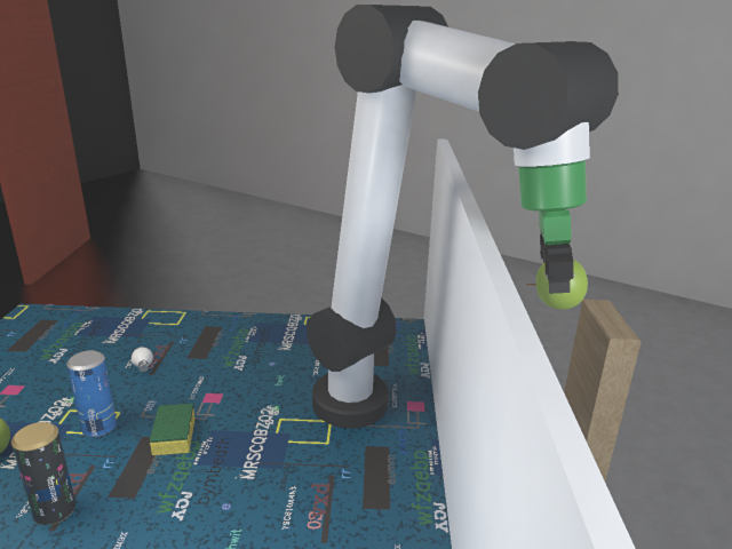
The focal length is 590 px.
### How far is point x=333, y=352 away from the sponge at x=173, y=429 (millimeters)? No need to be exact.
275

### Which is closer: the can at x=92, y=392, the bulb at x=142, y=358?
can

### From this vantage point, how far off is point x=364, y=437 (millimeters)? No need to be exact.
955

### From this vantage point, how far off is point x=144, y=368 (millimeters)? No need to be exact.
1085

### Tell me how far into the scene the sponge at x=173, y=429 sits, measured from the camera. Answer in millimeters. No need to be exact.
913

### Tell me the distance between the camera and point x=375, y=221. Answer in millimeters. No need to be exact.
825

